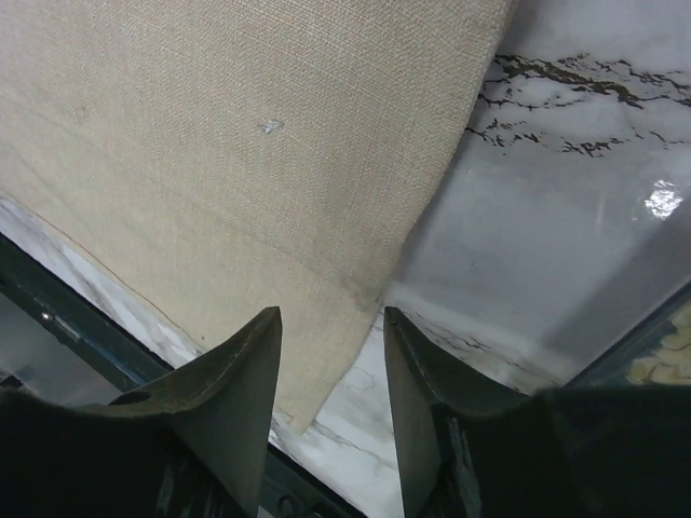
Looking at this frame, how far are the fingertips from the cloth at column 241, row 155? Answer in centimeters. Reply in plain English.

About 7.3 cm straight-line.

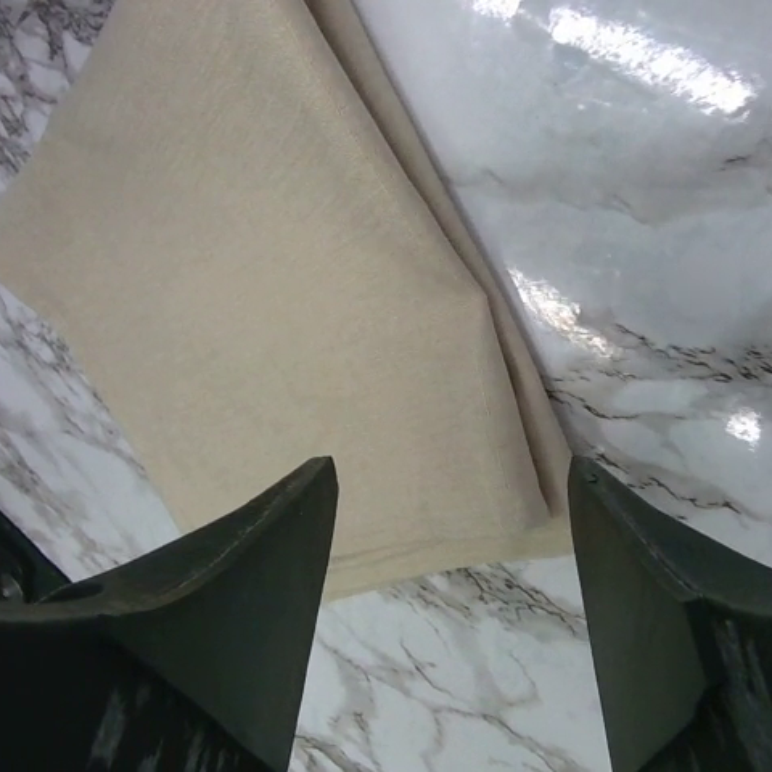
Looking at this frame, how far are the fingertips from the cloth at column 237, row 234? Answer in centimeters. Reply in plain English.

About 16.7 cm straight-line.

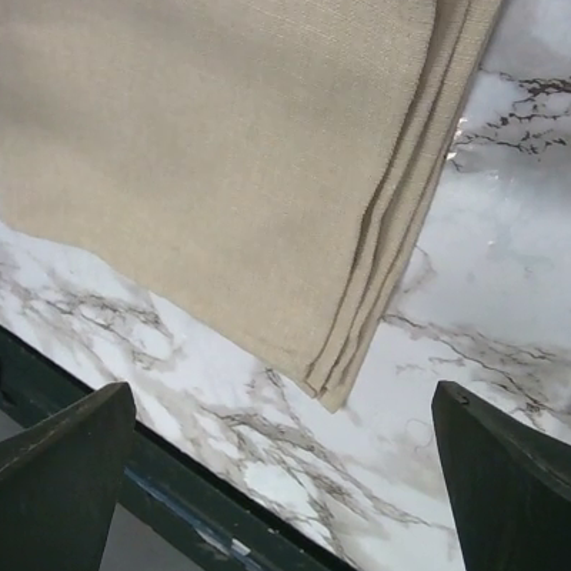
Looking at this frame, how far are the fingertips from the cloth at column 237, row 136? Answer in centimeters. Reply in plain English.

About 13.8 cm straight-line.

